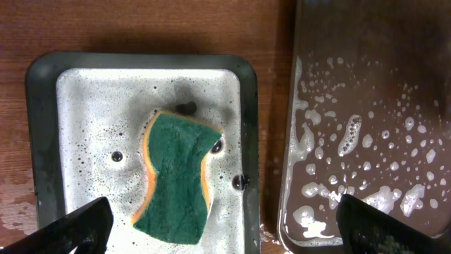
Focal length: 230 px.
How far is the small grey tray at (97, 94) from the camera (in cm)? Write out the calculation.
Actual span ≈ 20.8 cm
Edges: (32, 152), (257, 152)
Span in pixels = 257 - 32 = 225 px
Distance from the camera = focal length · actual span / span in pixels = 230 · 20.8 / 225 = 21.3 cm
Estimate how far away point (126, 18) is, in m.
0.225
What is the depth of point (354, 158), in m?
0.287
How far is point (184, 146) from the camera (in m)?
0.211
